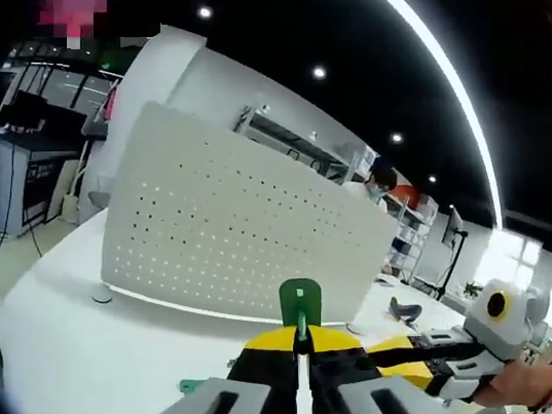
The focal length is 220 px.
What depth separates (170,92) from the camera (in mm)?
2027

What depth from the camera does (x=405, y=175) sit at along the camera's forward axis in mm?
4306

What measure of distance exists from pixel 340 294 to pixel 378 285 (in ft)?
3.10

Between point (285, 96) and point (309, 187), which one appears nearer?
point (309, 187)

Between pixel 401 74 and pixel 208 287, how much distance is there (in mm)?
2834

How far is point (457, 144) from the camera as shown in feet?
8.04

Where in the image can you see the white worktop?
[76, 353]

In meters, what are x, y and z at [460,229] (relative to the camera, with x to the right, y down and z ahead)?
(1.896, 0.194, 1.647)

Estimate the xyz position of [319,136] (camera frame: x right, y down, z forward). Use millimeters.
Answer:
(643, -1102, 3180)

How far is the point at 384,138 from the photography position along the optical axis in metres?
3.46

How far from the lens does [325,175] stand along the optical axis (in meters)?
3.30

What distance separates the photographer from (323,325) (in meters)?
0.55

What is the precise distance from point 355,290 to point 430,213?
4.74 metres

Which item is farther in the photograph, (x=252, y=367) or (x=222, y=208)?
(x=222, y=208)

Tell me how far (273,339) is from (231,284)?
366 mm

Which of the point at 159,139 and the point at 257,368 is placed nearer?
the point at 257,368

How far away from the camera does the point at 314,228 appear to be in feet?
1.56

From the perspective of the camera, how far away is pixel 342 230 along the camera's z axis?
509mm
